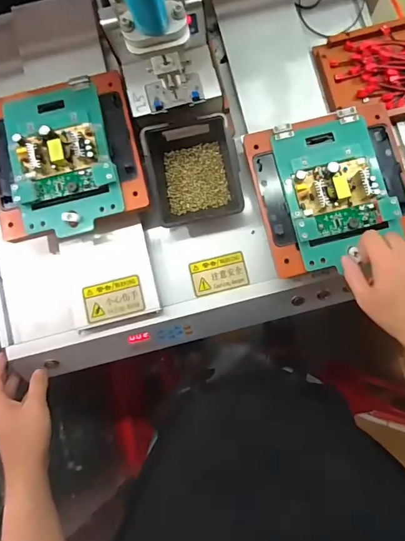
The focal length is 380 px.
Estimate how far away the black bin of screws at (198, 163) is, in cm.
54.8
